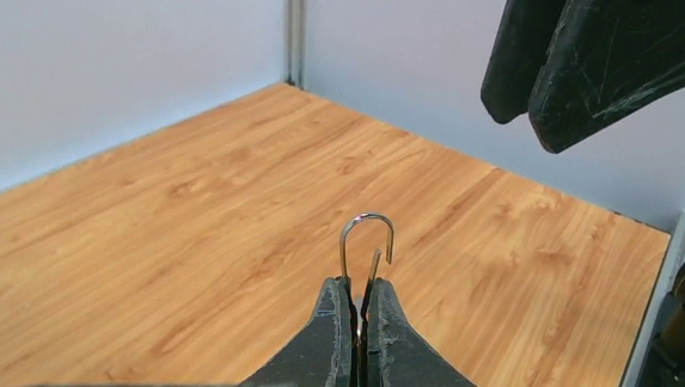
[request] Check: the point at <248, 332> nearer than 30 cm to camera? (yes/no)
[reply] No.
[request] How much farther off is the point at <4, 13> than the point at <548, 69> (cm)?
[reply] 49.8 cm.
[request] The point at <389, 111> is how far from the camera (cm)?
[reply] 96.3 cm.
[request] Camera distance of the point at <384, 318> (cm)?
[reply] 10.9 cm.
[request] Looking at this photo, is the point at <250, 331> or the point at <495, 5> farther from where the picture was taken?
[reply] The point at <495, 5>.
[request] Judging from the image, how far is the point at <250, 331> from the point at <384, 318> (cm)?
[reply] 41.3 cm.
